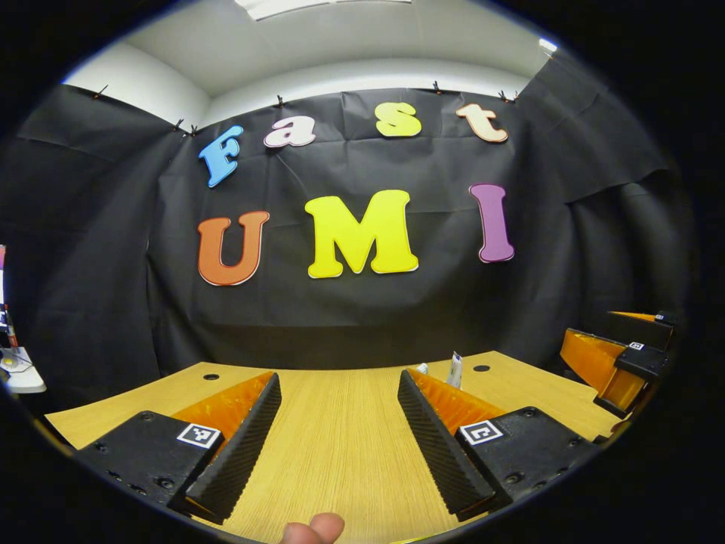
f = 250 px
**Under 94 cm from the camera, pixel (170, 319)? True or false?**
True.

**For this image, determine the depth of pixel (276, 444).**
It's about 20.5 cm away.

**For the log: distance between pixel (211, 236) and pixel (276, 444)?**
About 56.5 cm, straight-line.

